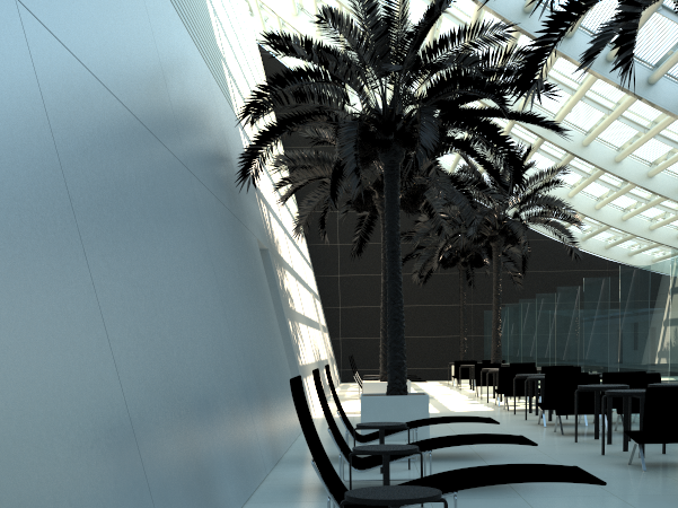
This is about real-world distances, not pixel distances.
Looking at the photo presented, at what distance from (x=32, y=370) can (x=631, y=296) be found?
14293 millimetres

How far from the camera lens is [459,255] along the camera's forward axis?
3611 centimetres

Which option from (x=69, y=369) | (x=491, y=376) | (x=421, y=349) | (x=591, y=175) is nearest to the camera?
(x=69, y=369)

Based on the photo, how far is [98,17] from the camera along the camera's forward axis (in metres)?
7.94

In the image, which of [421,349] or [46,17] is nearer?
[46,17]

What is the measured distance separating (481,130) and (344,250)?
2507 cm

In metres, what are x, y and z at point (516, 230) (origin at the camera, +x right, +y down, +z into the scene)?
(4.85, -0.60, 27.62)

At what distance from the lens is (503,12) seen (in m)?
21.2

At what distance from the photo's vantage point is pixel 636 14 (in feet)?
27.2

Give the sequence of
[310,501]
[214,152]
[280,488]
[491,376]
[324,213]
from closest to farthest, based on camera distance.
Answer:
[310,501] → [280,488] → [214,152] → [324,213] → [491,376]

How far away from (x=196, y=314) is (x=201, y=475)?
2.06 meters

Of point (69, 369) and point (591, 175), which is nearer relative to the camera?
point (69, 369)

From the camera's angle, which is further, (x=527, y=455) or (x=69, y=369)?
(x=527, y=455)

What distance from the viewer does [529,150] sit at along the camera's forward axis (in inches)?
1082

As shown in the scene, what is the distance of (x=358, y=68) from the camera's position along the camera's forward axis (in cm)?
1546

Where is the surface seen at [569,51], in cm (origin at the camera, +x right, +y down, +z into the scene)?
(464, -397, 2105)

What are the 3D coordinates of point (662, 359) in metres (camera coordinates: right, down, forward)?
(5.30, 1.69, 16.01)

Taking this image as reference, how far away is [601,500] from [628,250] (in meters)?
32.1

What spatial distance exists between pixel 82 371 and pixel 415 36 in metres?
10.7

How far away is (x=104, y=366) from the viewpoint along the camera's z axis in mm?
5206

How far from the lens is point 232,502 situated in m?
7.82

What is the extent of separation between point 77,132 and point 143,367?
1424mm

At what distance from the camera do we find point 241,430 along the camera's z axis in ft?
30.8
